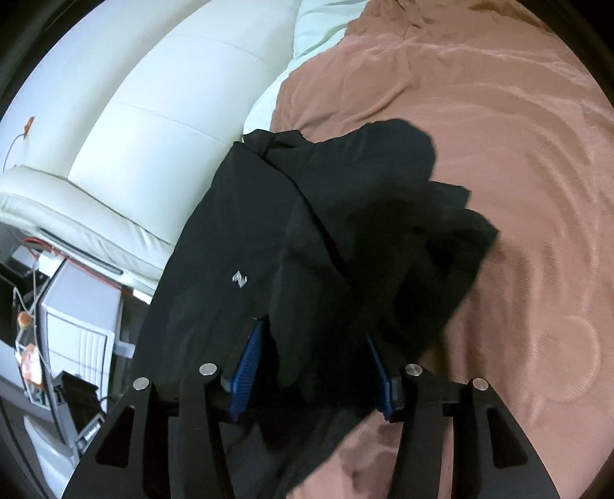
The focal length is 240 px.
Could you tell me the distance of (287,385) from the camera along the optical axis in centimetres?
10.6

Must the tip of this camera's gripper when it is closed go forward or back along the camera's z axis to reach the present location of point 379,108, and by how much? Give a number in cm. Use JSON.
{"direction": "forward", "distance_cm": 7.1}

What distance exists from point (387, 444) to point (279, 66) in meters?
0.671

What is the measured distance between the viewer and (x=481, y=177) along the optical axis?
0.108 meters

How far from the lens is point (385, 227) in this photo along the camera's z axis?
0.125 m

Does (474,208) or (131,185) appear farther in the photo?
(131,185)

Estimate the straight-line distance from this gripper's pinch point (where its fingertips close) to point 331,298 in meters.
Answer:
0.025

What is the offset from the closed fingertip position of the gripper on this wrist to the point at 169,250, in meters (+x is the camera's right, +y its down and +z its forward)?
(-0.311, -0.066, 0.331)

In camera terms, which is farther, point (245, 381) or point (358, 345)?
point (358, 345)

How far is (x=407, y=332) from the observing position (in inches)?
4.13

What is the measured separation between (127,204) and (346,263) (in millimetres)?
503

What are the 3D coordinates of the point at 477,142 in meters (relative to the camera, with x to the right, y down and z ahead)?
(0.116, -0.083, 0.117)

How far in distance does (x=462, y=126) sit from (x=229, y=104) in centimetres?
48.6

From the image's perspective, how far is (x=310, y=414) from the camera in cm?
10.5

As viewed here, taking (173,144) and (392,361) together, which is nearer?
(392,361)

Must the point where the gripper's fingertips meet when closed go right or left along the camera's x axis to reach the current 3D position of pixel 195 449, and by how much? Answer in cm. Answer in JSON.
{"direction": "left", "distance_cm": 2.9}

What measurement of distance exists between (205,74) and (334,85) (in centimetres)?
33.4

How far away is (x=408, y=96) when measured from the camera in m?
0.179

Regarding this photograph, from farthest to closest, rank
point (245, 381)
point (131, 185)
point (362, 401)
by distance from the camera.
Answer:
1. point (131, 185)
2. point (362, 401)
3. point (245, 381)

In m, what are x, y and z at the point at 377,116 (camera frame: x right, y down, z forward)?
(0.069, -0.149, 0.199)

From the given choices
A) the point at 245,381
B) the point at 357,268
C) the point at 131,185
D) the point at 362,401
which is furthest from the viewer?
the point at 131,185

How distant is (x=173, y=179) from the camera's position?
1.416 ft

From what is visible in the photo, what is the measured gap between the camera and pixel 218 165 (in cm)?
47.4

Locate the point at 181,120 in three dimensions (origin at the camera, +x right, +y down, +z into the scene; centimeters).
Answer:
(-27.6, -31.0, 38.9)

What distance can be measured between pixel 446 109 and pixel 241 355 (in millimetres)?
226

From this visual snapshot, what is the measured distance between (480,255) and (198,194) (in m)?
0.531

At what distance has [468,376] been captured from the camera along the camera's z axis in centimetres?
8.1
